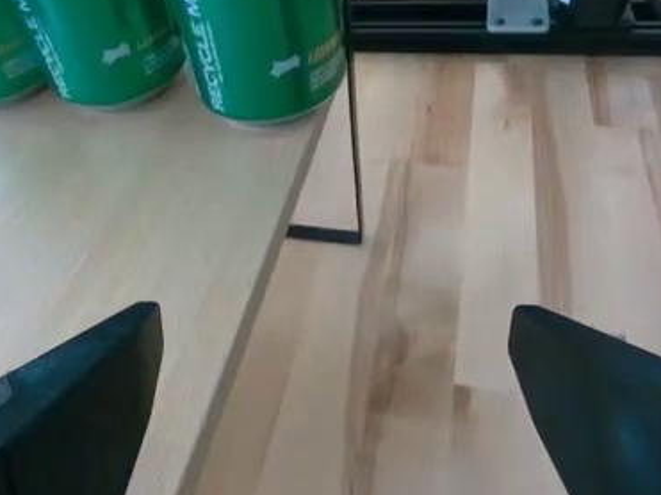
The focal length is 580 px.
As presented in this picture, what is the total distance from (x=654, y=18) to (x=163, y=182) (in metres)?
0.466

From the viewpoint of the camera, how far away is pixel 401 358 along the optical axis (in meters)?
0.328

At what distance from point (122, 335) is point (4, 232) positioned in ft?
0.499

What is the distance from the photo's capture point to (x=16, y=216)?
0.696ft

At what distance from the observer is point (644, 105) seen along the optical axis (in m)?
0.452

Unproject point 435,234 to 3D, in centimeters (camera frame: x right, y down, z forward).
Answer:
(6.8, -0.9, 38.5)

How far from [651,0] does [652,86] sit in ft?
0.303

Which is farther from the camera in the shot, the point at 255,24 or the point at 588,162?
the point at 588,162

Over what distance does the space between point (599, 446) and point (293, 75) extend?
16.8 cm

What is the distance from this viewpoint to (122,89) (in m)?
0.239

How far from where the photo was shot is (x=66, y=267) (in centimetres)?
19.4

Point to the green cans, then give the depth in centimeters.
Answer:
(243, 9), 19.4 centimeters

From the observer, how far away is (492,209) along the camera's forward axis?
15.57 inches

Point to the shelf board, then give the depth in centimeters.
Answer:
[31,241], 20.3 centimeters

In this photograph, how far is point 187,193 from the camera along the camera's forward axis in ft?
0.701

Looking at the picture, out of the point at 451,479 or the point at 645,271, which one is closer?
the point at 451,479

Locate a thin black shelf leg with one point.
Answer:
(353,134)

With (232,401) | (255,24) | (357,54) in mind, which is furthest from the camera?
(357,54)

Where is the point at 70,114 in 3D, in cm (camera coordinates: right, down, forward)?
(-11.9, -6.1, 25.4)

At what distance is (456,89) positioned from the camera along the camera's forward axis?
486mm
